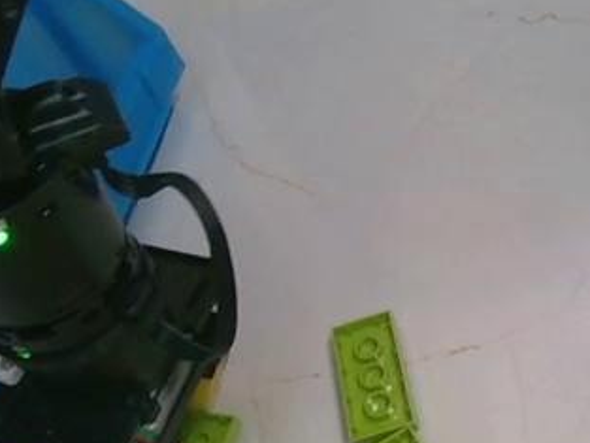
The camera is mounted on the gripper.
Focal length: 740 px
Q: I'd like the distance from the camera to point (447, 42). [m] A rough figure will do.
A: about 0.49 meters
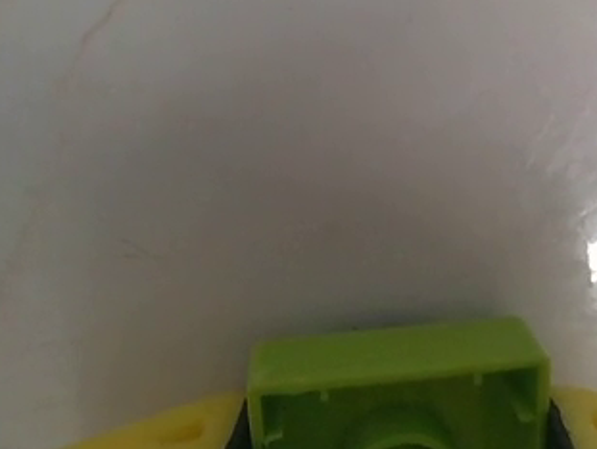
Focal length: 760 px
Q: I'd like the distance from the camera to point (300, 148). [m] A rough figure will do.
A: about 0.08 meters
